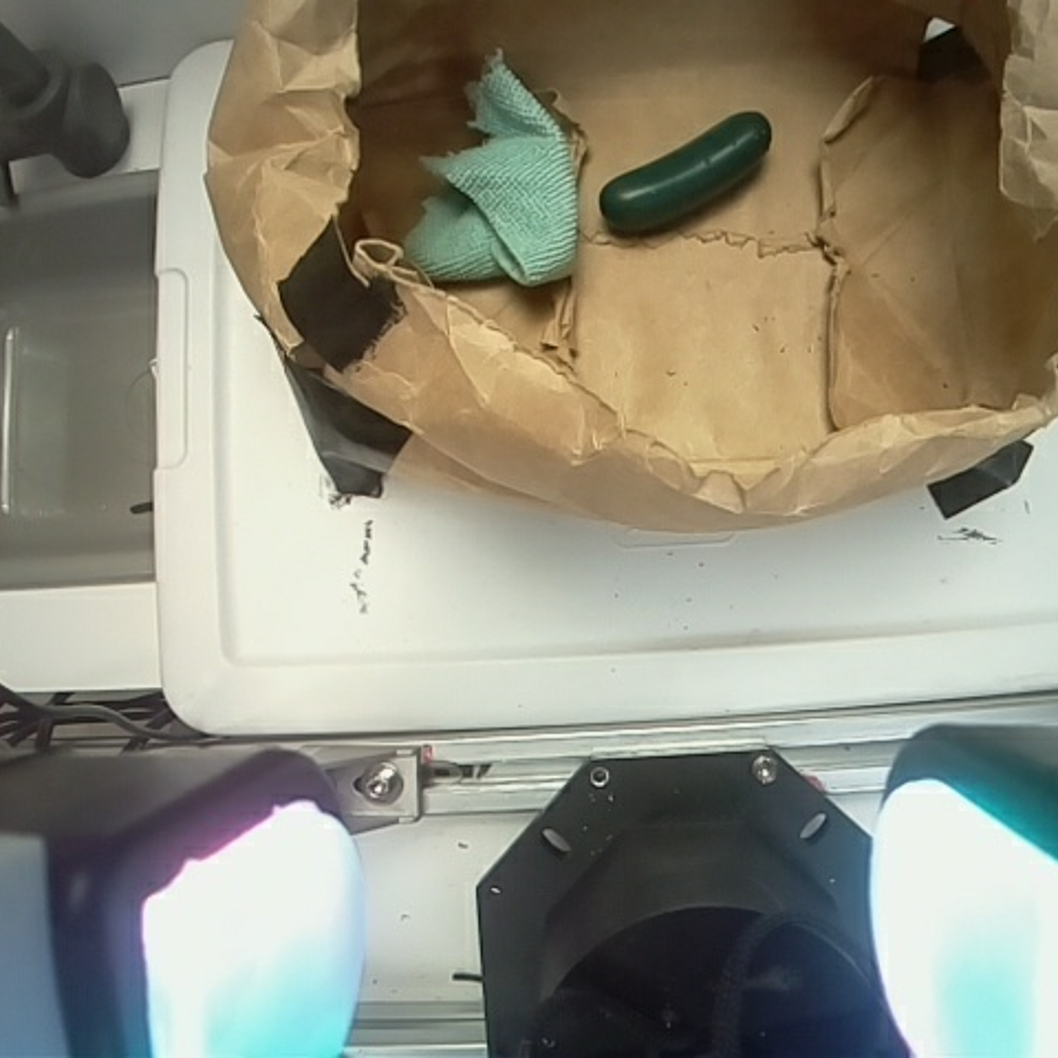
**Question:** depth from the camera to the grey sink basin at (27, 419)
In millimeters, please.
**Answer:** 301 millimeters

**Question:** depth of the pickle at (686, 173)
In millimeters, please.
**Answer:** 270 millimeters

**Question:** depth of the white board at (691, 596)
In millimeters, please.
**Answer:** 281 millimeters

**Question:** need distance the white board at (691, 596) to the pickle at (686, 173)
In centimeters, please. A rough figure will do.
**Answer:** 16 centimeters

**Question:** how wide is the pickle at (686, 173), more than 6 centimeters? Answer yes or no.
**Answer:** no

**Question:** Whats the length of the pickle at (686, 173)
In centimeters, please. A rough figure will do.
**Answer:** 7 centimeters

